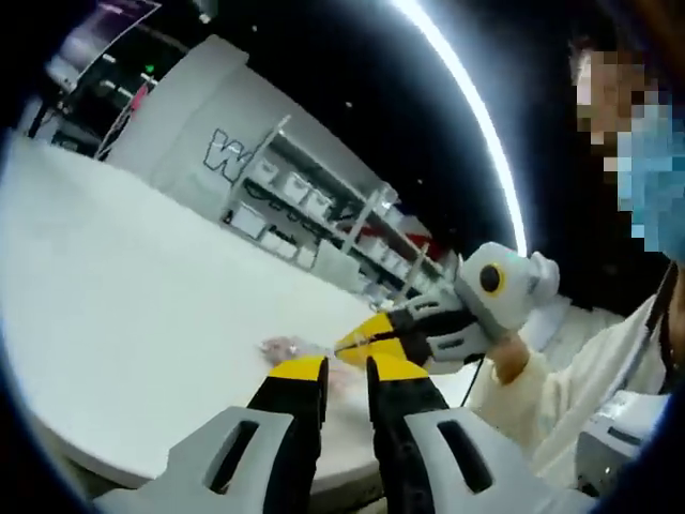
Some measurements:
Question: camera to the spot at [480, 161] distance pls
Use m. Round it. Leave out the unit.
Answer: 2.36

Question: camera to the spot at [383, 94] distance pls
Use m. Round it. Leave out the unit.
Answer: 2.10

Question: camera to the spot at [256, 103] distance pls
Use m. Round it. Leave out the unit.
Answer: 2.30

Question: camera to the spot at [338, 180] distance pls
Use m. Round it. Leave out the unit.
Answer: 2.71

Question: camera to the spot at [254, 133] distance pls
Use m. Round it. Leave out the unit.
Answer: 2.42

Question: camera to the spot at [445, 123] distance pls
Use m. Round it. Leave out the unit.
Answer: 2.11

